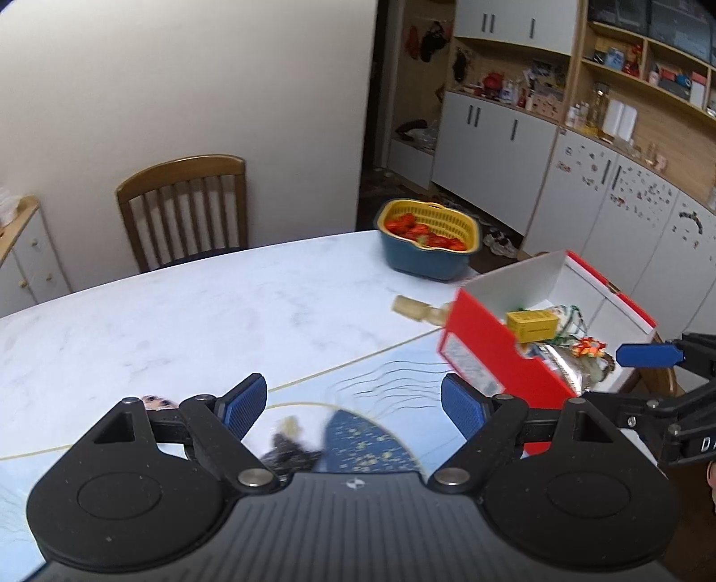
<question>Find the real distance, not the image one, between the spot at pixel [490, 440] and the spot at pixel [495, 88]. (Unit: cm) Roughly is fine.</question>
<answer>about 278 cm</answer>
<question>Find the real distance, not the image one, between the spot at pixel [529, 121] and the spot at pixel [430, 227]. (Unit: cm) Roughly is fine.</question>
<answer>about 170 cm</answer>
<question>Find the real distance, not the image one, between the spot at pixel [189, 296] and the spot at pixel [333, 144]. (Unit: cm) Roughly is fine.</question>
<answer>about 98 cm</answer>
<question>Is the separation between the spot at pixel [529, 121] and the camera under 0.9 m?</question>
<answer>nope</answer>
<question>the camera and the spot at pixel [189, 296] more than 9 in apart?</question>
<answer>yep</answer>
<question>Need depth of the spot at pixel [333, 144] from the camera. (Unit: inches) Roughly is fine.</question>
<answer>about 48 in</answer>
